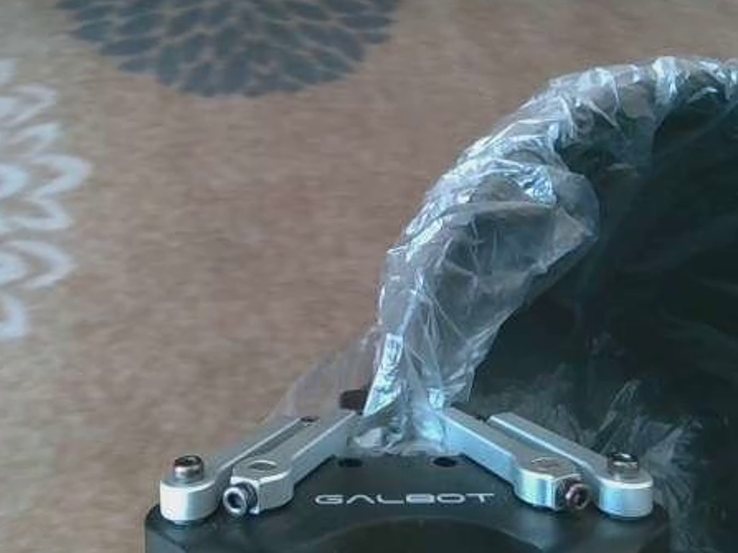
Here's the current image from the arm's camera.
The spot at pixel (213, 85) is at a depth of 62 centimetres.
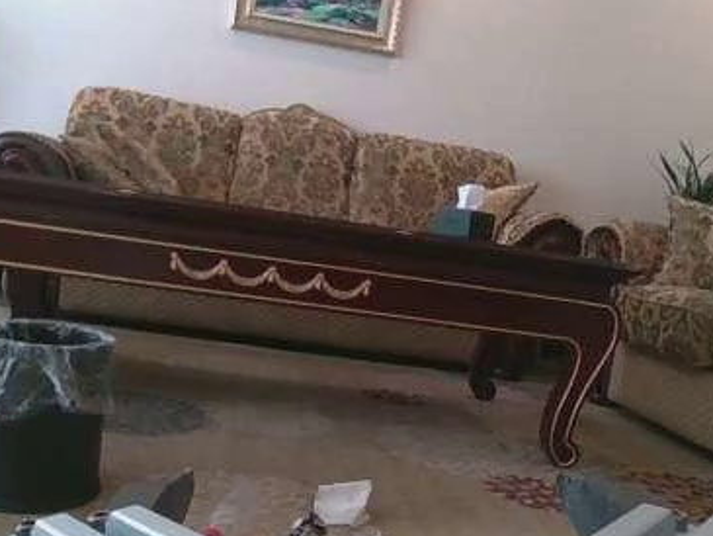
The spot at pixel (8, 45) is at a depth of 358 centimetres.
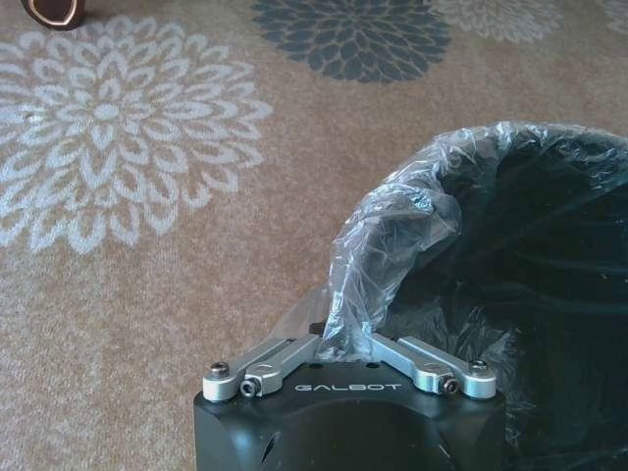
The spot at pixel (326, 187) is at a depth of 52 centimetres.
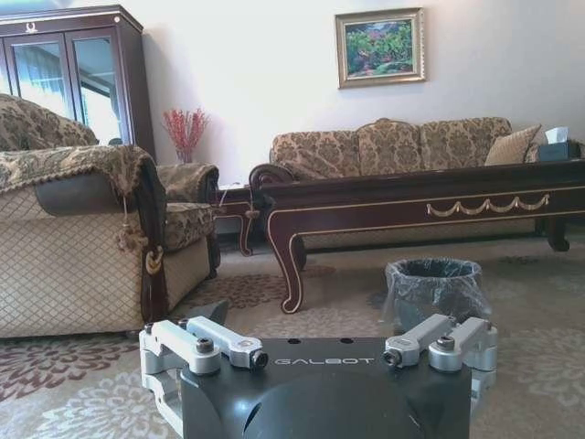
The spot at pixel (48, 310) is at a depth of 121 centimetres.
